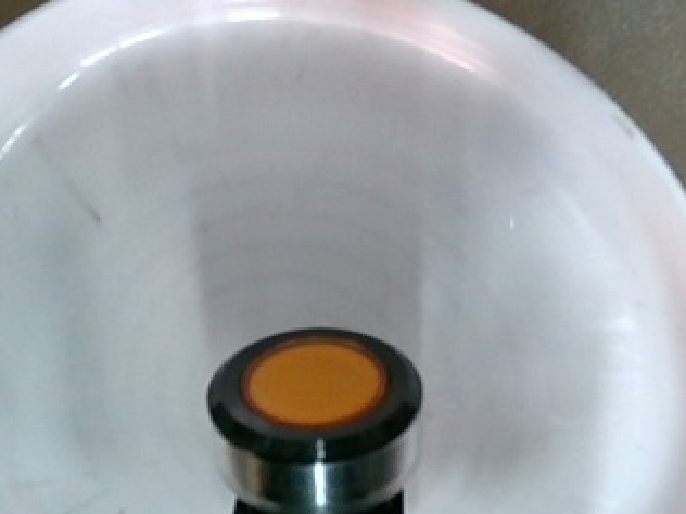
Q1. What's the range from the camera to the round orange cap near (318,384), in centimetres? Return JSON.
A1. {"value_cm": 13.5}

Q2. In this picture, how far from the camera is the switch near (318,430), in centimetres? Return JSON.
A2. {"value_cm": 12.5}

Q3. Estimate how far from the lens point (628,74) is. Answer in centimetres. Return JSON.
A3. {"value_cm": 15.8}

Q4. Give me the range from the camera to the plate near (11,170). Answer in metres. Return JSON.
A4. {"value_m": 0.175}

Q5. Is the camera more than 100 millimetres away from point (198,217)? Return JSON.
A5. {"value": true}

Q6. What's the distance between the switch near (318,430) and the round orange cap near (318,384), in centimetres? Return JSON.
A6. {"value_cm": 1.2}

